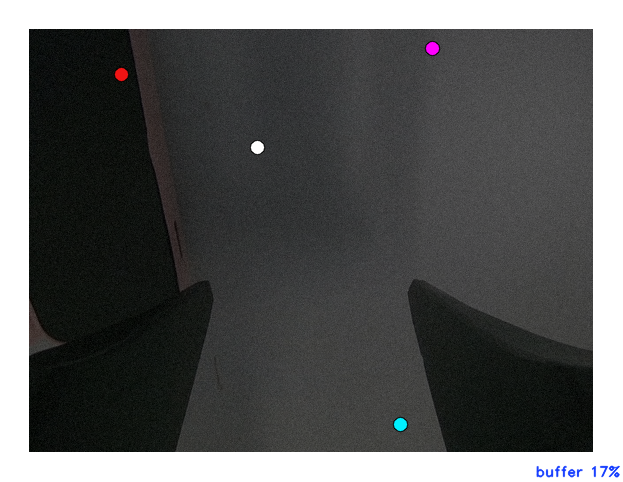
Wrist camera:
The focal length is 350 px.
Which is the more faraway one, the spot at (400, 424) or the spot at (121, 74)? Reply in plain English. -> The spot at (400, 424) is more distant.
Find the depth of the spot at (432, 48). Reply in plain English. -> About 14.3 cm.
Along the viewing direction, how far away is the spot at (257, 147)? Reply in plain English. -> That's 15.1 cm.
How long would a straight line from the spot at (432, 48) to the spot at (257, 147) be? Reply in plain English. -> They're about 8.4 cm apart.
